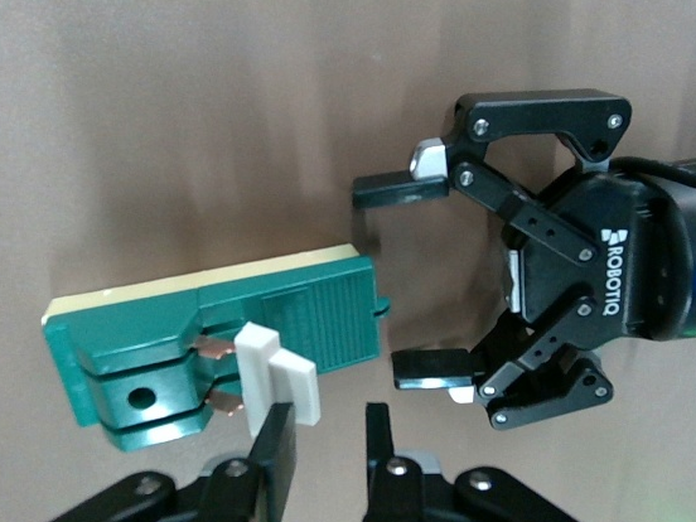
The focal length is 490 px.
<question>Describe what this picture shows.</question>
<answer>A green plastic device with a cream-coloured edge, copper-coloured metal pieces and a white part lies on a brownish-grey surface, with a black Robotiq gripper to the right and another gripper's black fingers at the bottom.</answer>
<question>Need depth of the point at (433, 243) from the camera. Give it in cm. Tell me briefly.</question>
<answer>Somewhere near 22.7 cm.</answer>
<question>Which is nearer to us in this shot, the white sliding block at pixel (280, 378) or the point at (381, 285)? Tell me briefly.</question>
<answer>Closer: the white sliding block at pixel (280, 378)</answer>
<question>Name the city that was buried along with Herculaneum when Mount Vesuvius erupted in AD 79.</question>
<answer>Pompeii was buried along with Herculaneum.</answer>
<question>Which one is more in the foreground, the point at (448, 492) or the point at (299, 122)? Tell me briefly.</question>
<answer>The point at (448, 492) is closest.</answer>
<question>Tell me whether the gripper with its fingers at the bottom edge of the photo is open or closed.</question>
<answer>The gripper at the bottom edge is open.</answer>
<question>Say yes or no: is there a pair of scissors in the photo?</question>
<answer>No, there are no scissors in the photo.</answer>
<question>camera-to-point at (300, 472) minus camera-to-point at (365, 96), in cm? Tell me briefly.</question>
<answer>Approximately 5.7 cm.</answer>
